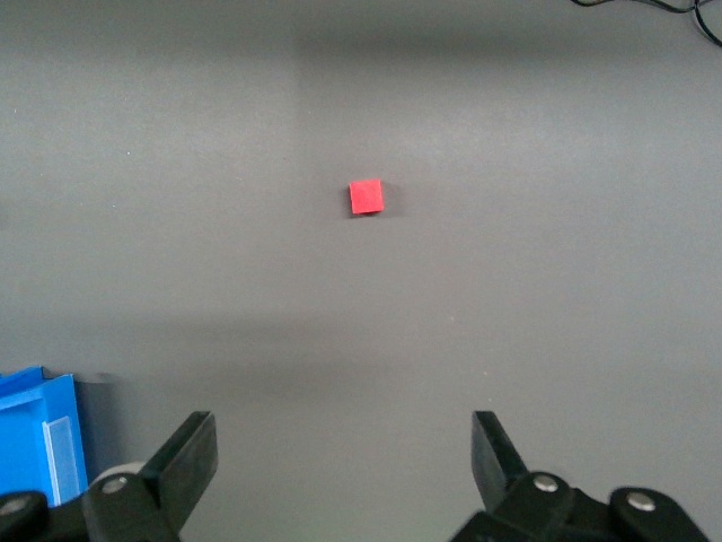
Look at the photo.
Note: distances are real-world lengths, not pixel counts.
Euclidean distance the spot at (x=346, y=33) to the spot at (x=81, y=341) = 522 mm
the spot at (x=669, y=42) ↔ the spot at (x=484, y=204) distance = 273 mm
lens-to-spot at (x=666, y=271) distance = 534 mm
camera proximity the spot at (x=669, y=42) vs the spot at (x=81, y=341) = the spot at (x=669, y=42)
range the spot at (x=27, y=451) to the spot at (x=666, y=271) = 865 mm
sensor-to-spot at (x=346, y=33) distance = 507 mm
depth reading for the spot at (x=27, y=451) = 586 mm
